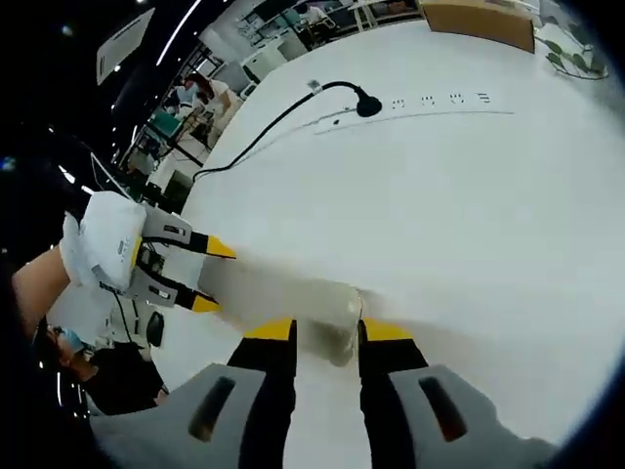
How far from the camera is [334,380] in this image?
147 millimetres

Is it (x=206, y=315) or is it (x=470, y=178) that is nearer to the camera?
(x=470, y=178)

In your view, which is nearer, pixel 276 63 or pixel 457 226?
pixel 457 226

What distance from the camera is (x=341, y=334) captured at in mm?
116

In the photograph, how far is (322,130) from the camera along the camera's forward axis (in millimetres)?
296

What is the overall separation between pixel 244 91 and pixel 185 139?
2.533 ft

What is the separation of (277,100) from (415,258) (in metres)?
0.53

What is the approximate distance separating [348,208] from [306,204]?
5.8 centimetres

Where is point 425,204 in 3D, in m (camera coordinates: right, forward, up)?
(0.094, 0.173, 0.022)

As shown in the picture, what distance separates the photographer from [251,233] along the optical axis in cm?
28.4

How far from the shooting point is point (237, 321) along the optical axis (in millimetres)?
201

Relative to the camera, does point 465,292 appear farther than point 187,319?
No

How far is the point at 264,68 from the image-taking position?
2.47 m

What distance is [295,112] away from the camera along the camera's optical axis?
377 mm

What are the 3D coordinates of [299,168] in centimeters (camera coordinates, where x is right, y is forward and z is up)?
(-3.3, 28.6, 8.6)

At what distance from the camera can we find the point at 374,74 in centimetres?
30.6

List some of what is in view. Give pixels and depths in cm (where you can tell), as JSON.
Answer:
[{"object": "case", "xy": [273, 293]}, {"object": "white power strip", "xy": [430, 103], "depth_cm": 21.4}]

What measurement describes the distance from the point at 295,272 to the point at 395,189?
0.444 feet
